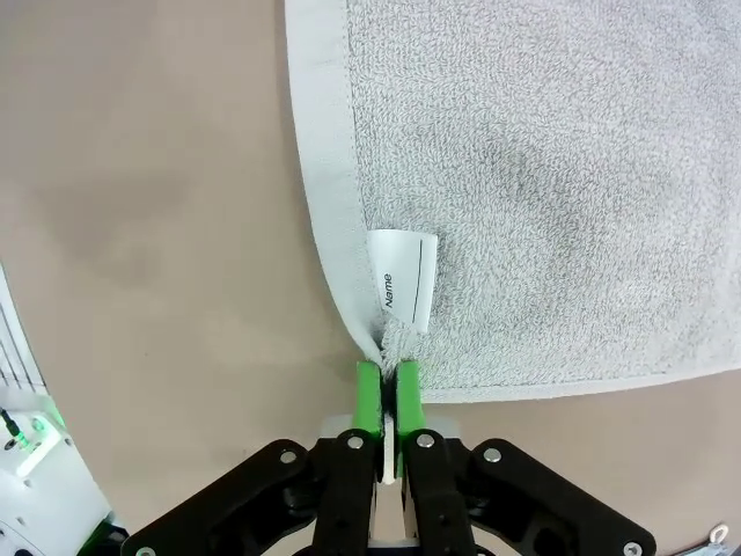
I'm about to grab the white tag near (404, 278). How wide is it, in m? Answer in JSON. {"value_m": 0.020}
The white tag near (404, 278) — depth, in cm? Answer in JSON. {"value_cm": 14.5}
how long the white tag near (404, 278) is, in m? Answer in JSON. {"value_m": 0.032}
